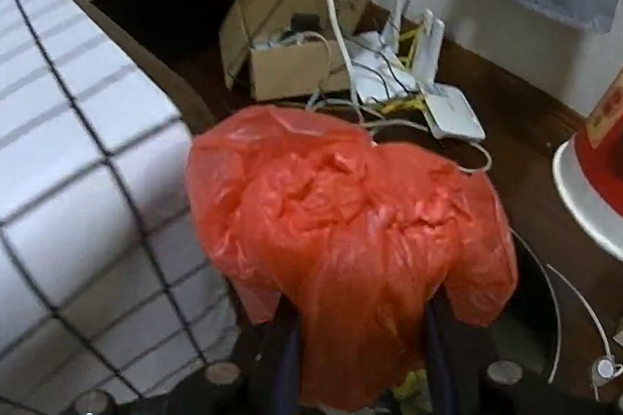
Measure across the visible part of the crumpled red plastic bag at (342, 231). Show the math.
Real span ~ 7.0 cm
Opposite edges: (240, 299), (453, 160)
Span in the image = sqrt((453 - 240)**2 + (299 - 160)**2) = 254 px
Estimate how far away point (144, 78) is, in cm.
15.6
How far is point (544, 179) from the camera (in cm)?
78.4
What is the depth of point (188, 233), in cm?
17.2
